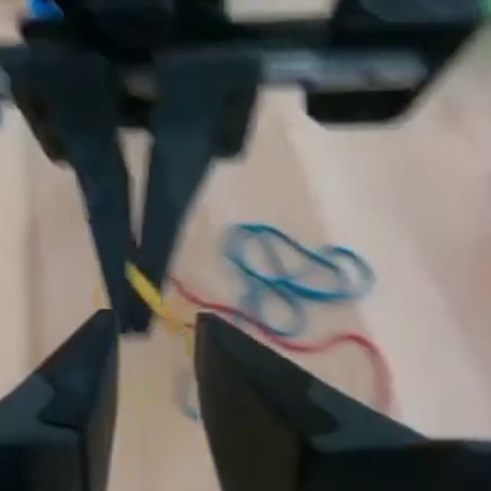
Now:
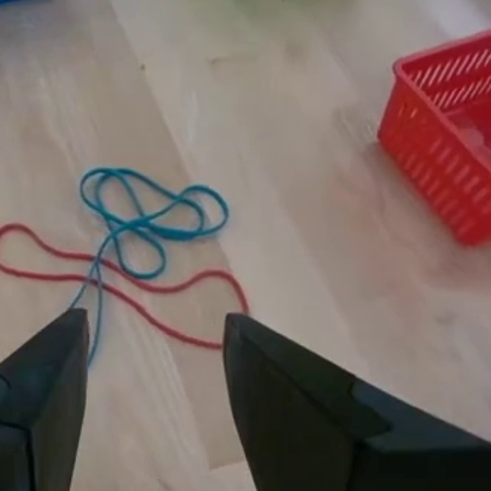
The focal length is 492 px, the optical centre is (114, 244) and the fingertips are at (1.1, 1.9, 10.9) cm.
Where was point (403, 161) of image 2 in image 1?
out of view
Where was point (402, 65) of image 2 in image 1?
out of view
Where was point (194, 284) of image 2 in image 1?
[331, 345]
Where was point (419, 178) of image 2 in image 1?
out of view
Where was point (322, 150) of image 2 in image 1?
[475, 219]
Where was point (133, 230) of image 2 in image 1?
[273, 288]
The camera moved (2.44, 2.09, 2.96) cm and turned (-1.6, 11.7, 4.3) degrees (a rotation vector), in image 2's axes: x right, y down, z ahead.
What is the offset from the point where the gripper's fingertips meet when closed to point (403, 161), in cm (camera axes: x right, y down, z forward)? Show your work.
In image 1: out of view, so can't triangulate
Depth ≈ 29.9 cm
Right of the camera ≈ 17.8 cm
Down from the camera ≈ -5.1 cm
From the fingertips = (right, down, depth) - fingertips = (17.8, -5.1, 29.9) - (1.1, 1.9, 10.9) = (16.7, -7.0, 19.0) cm
Would the fingertips close on that exact spot? no
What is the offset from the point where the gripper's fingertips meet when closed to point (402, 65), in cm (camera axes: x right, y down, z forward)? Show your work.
In image 1: out of view, so can't triangulate
Depth ≈ 27.2 cm
Right of the camera ≈ 16.1 cm
Down from the camera ≈ -10.0 cm
From the fingertips = (right, down, depth) - fingertips = (16.1, -10.0, 27.2) - (1.1, 1.9, 10.9) = (15.0, -11.9, 16.3) cm
Would the fingertips close on that exact spot? no
